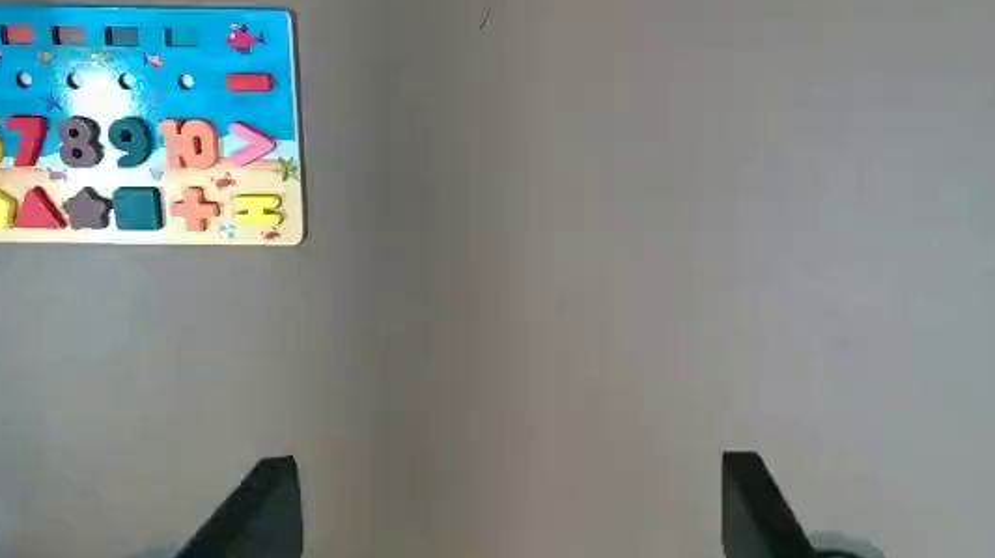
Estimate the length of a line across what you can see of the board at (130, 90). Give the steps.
True size ≈ 17.8 cm
Opposite edges: (128, 243), (132, 8)
Apparent size = √((132 − 128)² + (243 − 8)²) = 235 px
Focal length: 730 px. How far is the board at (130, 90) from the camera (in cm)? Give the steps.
Distance = focal length × true size / apparent size = 730 × 17.8 / 235 = 55.3 cm
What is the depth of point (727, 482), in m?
0.141
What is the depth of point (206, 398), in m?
0.589
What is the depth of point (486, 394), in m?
0.588
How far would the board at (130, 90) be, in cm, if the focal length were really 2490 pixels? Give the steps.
Distance = focal length × true size / apparent size = 2490 × 17.8 / 235 = 188.6 cm
